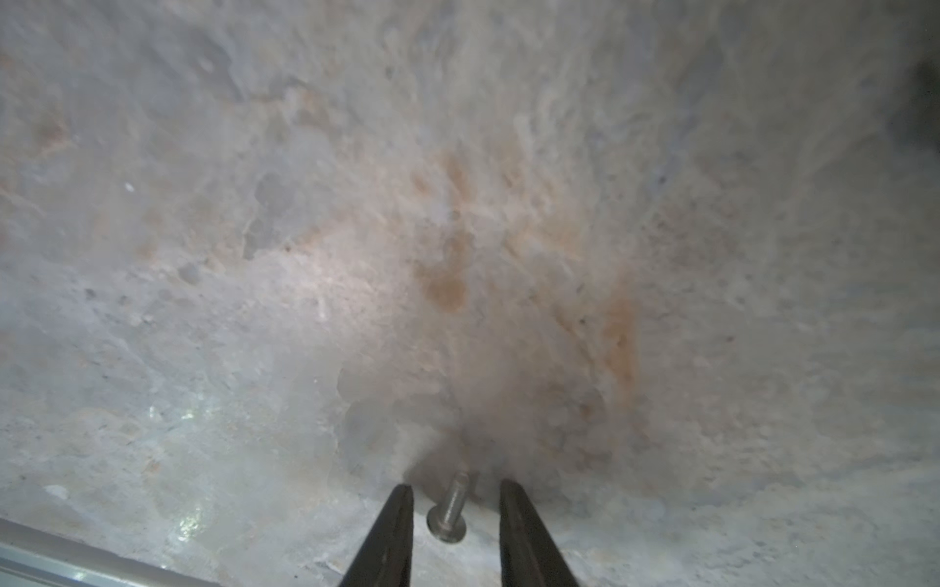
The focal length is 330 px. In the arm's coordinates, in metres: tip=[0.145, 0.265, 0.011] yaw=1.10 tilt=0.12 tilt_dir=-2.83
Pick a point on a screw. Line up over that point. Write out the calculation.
Screw: at (445, 520)
Where the gripper would land: (458, 498)
Gap right in the picture ≈ -0.003 m
Gap up in the picture ≈ -0.005 m
Picture right, in the arm's axes = (cos(yaw), sin(yaw)) = (cos(1.10), sin(1.10)) = (0.454, 0.891)
Picture up, in the arm's axes = (-sin(yaw), cos(yaw)) = (-0.891, 0.454)
Move = gap right · picture right + gap up · picture up = -0.003 · (0.454, 0.891) + (-0.005) · (-0.891, 0.454) = (0.003, -0.005) m
New position = tip + move = (0.145, 0.265) + (0.003, -0.005) = (0.148, 0.260) m
Distance to move = √(0.003² + (-0.005)²) = 0.006 m
Lined up to begin with (within 0.02 m)? 0.006 < 0.02, so yes
